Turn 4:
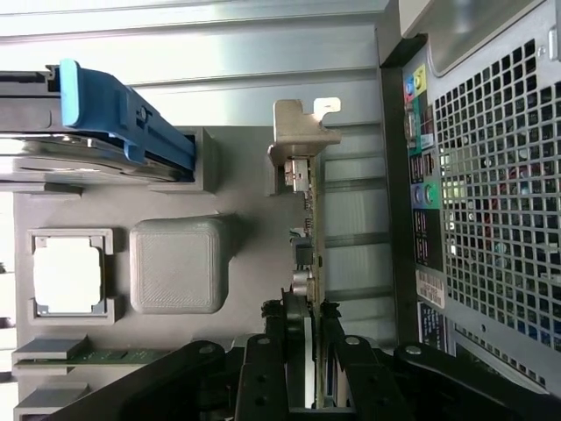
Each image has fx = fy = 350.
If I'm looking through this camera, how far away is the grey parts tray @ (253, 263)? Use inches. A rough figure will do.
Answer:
Roughly 10 inches.
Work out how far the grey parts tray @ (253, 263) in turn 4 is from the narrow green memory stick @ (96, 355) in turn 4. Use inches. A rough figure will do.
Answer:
Roughly 5 inches.
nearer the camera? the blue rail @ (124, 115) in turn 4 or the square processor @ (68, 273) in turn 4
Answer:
The blue rail.
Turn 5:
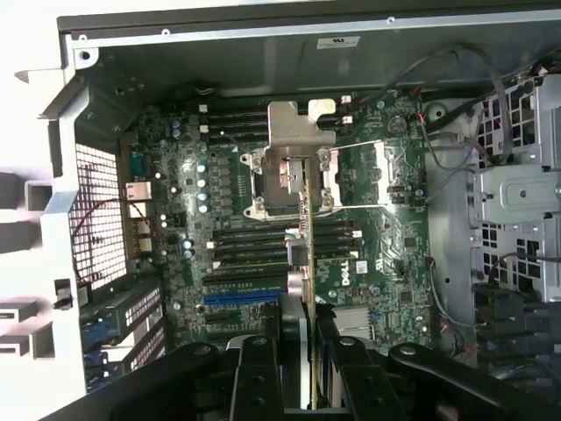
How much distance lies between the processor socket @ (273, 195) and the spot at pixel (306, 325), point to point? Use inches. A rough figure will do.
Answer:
Roughly 9 inches.
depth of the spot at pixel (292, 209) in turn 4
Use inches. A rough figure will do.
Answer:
Roughly 10 inches.
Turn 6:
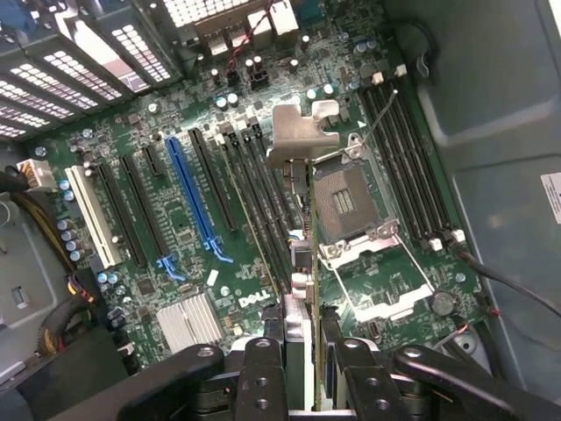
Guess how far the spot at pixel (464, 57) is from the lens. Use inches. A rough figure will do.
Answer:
Roughly 9 inches.
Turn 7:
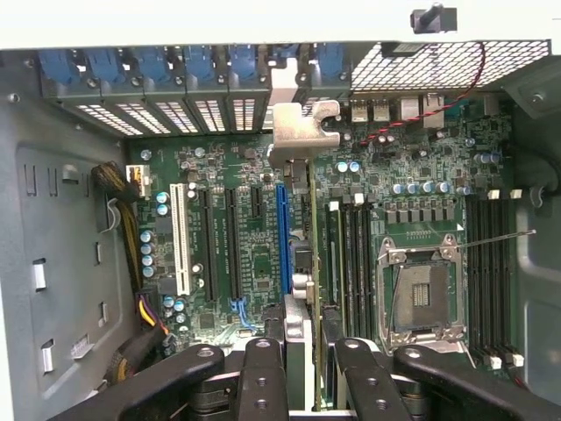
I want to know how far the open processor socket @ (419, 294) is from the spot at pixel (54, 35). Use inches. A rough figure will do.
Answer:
Roughly 12 inches.
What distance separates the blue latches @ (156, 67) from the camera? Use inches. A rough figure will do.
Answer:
Roughly 6 inches.
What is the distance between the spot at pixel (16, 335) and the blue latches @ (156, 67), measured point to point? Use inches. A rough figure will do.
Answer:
Roughly 5 inches.
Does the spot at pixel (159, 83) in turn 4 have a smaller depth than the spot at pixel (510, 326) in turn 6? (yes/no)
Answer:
Yes.
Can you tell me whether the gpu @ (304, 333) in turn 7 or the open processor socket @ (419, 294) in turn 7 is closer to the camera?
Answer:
The gpu.
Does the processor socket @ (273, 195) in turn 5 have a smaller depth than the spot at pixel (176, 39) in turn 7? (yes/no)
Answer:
No.
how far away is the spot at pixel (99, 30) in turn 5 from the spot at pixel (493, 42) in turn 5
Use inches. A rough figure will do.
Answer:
Roughly 11 inches.
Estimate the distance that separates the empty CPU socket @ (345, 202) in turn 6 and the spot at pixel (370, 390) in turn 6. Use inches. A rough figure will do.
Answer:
Roughly 9 inches.
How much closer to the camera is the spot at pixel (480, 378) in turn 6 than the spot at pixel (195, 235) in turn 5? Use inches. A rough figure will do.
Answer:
11 inches.
